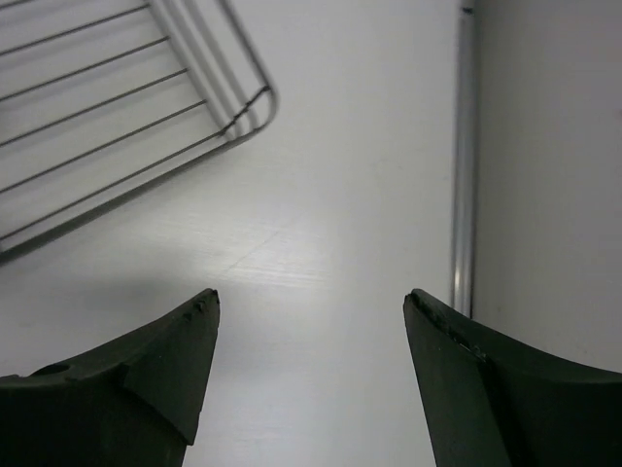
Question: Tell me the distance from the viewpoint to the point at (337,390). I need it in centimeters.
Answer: ~37.5 cm.

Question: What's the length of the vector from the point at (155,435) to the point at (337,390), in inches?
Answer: ~12.2 in.

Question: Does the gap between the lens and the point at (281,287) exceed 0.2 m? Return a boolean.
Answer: True

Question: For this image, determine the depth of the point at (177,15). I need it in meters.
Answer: ~0.339 m.

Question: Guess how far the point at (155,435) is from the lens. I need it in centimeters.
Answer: ~8.9 cm.

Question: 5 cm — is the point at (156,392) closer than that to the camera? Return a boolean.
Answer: False

